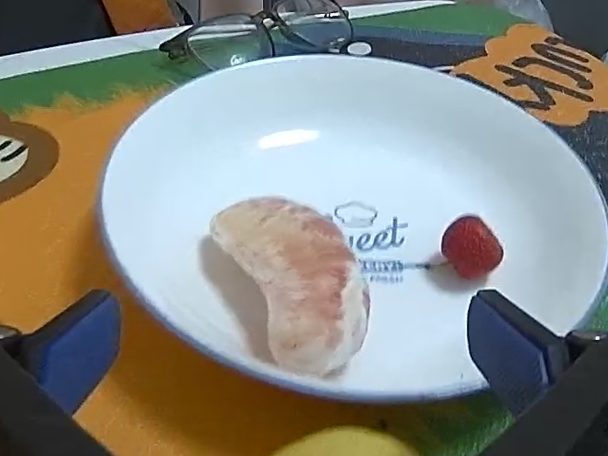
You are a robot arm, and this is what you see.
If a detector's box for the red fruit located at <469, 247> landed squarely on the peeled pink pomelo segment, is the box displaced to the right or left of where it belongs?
left

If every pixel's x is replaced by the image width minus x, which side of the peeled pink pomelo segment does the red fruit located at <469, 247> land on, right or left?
left

